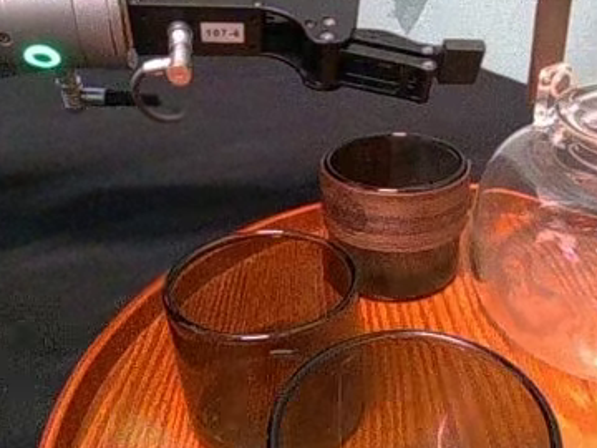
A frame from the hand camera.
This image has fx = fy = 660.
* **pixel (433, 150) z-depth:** 0.327 meters
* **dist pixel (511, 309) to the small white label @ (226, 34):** 0.168 meters
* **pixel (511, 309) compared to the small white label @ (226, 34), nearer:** Pixel (511, 309)
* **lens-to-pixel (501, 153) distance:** 0.273 meters
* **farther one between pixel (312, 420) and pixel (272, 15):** Pixel (272, 15)
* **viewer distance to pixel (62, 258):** 0.374 meters
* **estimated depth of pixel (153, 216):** 0.411 meters
